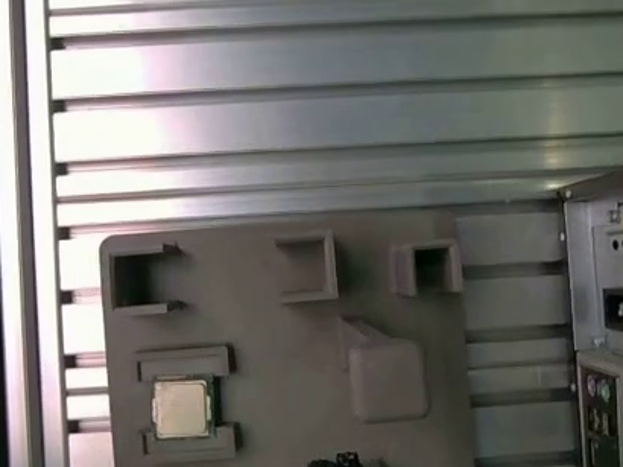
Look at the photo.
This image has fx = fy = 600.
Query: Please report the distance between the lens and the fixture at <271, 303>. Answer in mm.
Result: 366 mm
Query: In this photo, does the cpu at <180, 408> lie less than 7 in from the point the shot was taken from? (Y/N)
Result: N
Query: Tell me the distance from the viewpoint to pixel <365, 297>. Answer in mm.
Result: 369 mm
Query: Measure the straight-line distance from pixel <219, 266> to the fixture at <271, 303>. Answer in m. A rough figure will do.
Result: 0.04 m
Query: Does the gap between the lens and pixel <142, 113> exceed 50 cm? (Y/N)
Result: N
